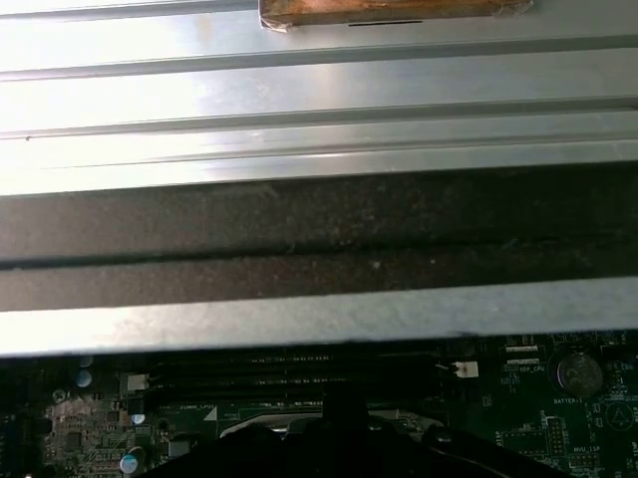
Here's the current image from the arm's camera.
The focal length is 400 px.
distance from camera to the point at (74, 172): 9 in
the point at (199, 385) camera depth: 7 in
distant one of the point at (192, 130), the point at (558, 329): The point at (192, 130)
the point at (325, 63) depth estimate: 9 in
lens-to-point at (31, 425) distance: 7 in
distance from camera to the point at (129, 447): 7 in
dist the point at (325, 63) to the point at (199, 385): 8 in
